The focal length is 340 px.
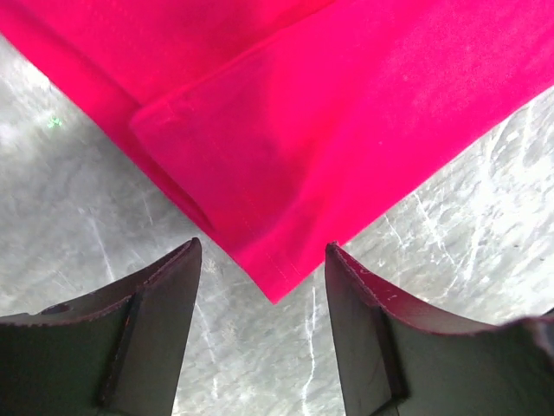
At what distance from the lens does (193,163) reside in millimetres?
147

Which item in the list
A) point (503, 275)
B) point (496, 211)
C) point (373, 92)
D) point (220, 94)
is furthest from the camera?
point (503, 275)

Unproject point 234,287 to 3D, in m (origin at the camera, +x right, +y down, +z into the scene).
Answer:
(-0.024, 0.044, 0.192)

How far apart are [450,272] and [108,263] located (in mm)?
230

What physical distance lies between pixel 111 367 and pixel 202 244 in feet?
0.34

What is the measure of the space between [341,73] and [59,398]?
0.15 m

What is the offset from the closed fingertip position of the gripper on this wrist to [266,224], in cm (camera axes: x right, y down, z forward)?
(0.1, -1.1, 2.4)

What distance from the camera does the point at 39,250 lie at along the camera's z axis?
0.488 ft

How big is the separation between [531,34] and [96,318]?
9.29 inches

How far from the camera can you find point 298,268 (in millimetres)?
193

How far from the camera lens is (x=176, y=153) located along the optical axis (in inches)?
5.62

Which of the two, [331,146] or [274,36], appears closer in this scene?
[274,36]

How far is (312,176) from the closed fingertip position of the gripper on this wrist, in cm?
4.7

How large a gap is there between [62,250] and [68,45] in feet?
0.28

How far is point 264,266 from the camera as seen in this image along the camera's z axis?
0.18 m

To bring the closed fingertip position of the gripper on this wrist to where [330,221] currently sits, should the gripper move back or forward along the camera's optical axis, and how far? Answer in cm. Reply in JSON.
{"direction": "forward", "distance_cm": 3.8}

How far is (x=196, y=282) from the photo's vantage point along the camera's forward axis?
0.469 ft

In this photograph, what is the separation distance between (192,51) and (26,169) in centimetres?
8.1

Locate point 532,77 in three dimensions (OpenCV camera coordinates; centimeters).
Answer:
(14.7, -7.6, 19.1)

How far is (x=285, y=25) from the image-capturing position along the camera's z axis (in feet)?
0.45

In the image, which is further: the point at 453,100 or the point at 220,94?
the point at 453,100

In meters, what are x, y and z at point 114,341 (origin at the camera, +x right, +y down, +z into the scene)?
(-0.035, 0.028, 0.073)

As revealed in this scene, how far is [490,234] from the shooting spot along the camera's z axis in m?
0.25

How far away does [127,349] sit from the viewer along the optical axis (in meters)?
0.08

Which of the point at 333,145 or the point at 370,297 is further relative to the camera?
the point at 333,145

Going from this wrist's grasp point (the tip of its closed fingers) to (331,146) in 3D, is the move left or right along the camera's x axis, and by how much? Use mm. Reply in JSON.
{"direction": "right", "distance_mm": 34}

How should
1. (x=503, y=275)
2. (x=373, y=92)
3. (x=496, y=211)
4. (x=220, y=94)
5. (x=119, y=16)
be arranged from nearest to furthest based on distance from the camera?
(x=119, y=16), (x=220, y=94), (x=373, y=92), (x=496, y=211), (x=503, y=275)
